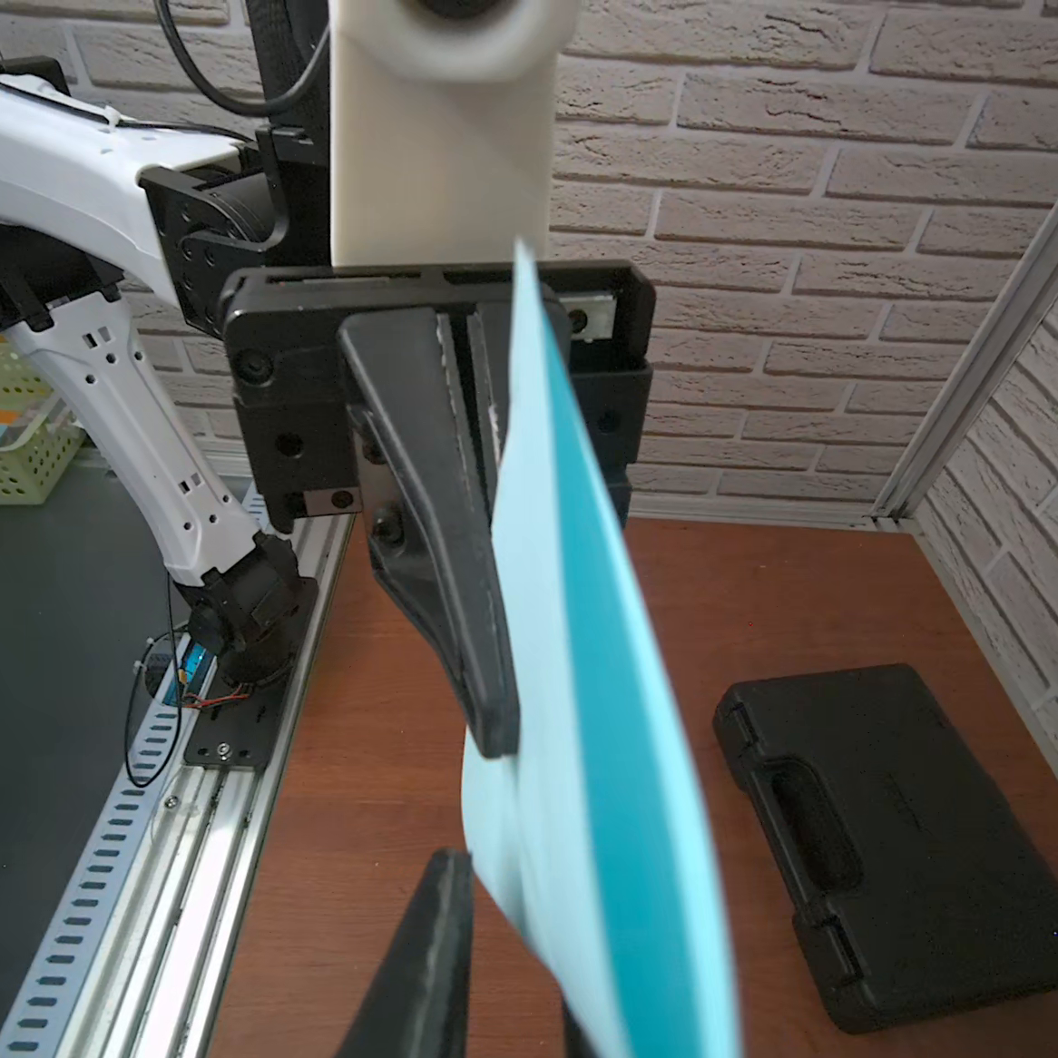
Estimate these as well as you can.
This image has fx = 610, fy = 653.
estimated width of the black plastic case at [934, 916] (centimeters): 19
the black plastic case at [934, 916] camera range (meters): 0.42
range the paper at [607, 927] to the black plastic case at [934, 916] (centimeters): 49
